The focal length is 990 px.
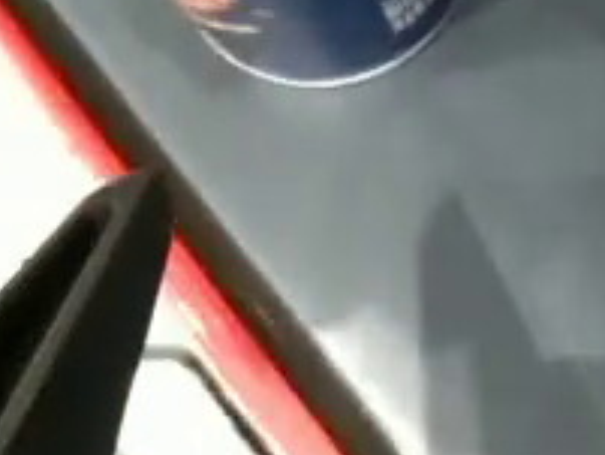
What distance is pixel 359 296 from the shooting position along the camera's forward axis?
0.716ft

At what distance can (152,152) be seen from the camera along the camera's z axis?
23.7cm

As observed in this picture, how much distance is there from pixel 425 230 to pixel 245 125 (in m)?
0.05

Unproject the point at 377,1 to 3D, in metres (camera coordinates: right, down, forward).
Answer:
(0.015, -0.045, 0.196)

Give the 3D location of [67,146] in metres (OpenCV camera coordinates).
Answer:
(-0.053, -0.019, 0.242)

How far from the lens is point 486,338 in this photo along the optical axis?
20.9 cm

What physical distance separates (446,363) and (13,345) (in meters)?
0.13

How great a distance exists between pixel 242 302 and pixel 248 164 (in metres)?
0.03

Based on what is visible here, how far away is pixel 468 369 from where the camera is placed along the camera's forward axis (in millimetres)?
209

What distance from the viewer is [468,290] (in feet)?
0.69

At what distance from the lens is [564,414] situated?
20.1cm

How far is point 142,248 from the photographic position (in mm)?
117

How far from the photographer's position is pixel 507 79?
218 millimetres

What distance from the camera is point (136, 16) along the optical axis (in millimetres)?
244

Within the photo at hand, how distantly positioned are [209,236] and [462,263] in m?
0.06

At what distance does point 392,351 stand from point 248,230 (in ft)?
0.14

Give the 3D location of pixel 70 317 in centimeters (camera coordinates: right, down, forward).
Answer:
(-2.1, 0.9, 9.8)

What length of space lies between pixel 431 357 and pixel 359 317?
0.72 inches
